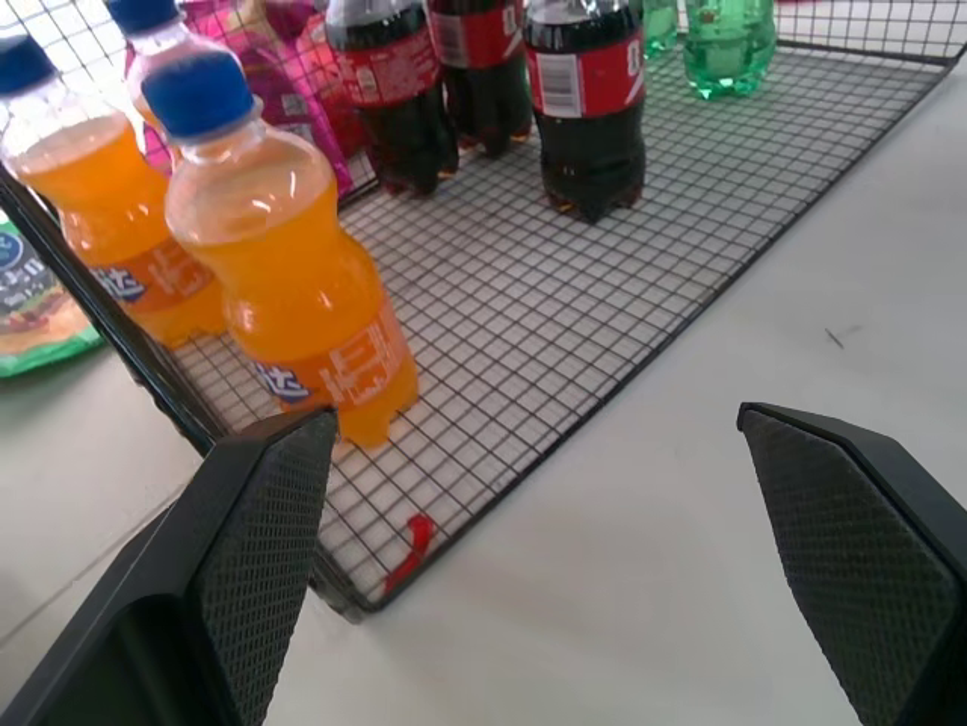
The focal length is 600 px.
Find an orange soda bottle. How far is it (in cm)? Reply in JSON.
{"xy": [289, 273], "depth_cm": 20.2}
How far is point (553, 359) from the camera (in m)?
0.280
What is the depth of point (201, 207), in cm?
18.5
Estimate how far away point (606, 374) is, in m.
0.266
